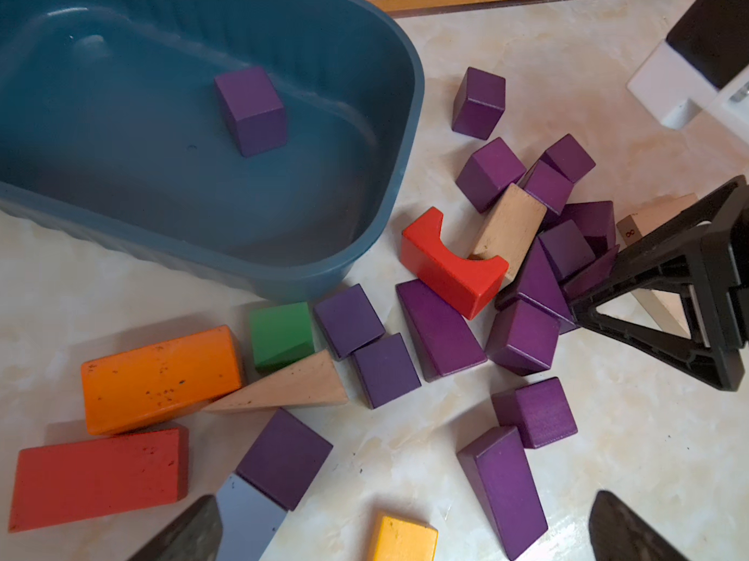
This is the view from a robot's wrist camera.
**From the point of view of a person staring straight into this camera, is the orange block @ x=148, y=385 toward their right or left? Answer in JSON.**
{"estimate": "right"}

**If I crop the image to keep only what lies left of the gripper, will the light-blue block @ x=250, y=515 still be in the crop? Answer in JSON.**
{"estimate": "yes"}

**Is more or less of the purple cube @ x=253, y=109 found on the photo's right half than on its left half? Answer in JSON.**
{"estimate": "less"}

